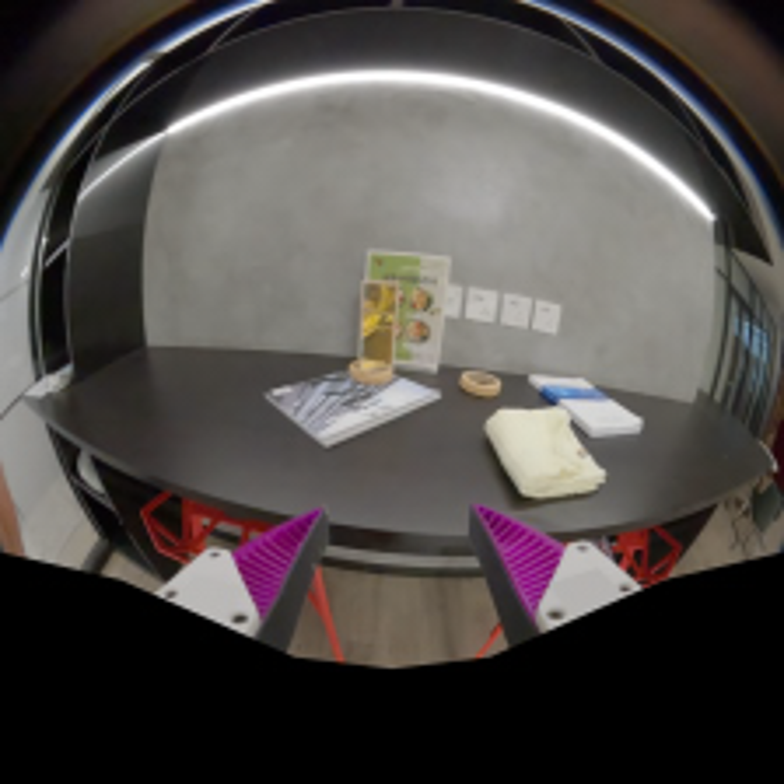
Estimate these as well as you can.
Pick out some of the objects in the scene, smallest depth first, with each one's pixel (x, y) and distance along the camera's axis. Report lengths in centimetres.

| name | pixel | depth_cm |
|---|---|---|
| cream folded towel | [540, 449] | 43.2 |
| magazine | [334, 407] | 57.6 |
| red metal chair | [194, 519] | 69.0 |
| magazine | [421, 278] | 73.8 |
| round wooden bowl | [477, 383] | 75.2 |
| white wall socket | [547, 316] | 79.5 |
| white wall socket | [516, 309] | 79.7 |
| white wall socket | [481, 302] | 79.9 |
| white wall socket | [453, 306] | 80.9 |

